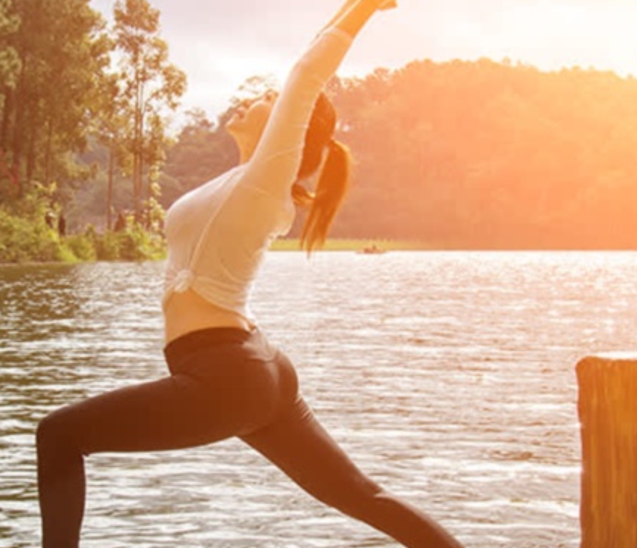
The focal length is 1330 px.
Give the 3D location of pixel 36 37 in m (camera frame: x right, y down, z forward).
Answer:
(-12.02, -10.09, 56.20)

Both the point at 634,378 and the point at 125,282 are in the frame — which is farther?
the point at 125,282

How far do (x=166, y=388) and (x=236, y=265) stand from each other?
1.44 feet

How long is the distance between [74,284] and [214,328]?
1302 inches

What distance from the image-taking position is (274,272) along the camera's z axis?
2237 inches

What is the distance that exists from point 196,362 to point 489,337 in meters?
19.6

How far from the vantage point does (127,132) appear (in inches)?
2449

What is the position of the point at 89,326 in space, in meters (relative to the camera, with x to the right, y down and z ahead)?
(-3.95, 0.91, 22.61)

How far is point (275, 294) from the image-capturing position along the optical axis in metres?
36.4

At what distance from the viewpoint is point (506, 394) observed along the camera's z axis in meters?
15.6

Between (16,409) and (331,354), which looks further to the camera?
(331,354)

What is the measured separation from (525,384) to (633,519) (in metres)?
12.4

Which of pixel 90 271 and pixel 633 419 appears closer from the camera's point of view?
pixel 633 419

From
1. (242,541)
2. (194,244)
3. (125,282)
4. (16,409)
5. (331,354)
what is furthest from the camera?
(125,282)

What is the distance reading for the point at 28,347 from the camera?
18939mm

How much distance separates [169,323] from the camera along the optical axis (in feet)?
13.7

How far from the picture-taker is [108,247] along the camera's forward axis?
56582mm

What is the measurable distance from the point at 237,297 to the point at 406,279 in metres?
45.3

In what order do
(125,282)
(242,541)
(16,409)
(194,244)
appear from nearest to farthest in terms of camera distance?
(194,244) → (242,541) → (16,409) → (125,282)

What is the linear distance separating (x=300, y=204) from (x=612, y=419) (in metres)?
1.24

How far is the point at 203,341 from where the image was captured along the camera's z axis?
13.4ft

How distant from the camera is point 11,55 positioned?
49561mm

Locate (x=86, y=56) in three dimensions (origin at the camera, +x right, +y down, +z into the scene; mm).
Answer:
(-10122, -9485, 57576)
